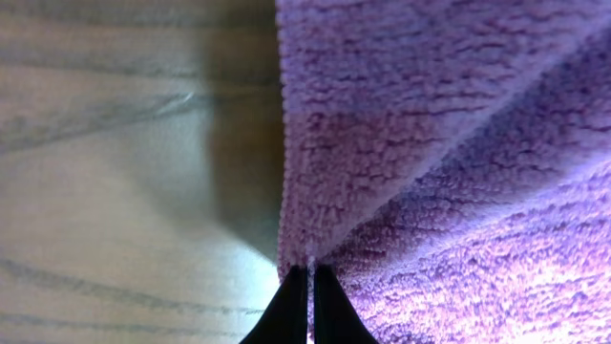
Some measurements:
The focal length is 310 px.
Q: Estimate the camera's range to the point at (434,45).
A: 6.8 centimeters
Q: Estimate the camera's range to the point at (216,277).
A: 9.5 centimeters
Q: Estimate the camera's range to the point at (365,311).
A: 10.0 centimeters
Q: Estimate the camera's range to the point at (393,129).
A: 7.7 centimeters
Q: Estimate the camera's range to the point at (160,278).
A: 9.6 centimeters
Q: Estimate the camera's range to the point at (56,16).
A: 6.1 centimeters
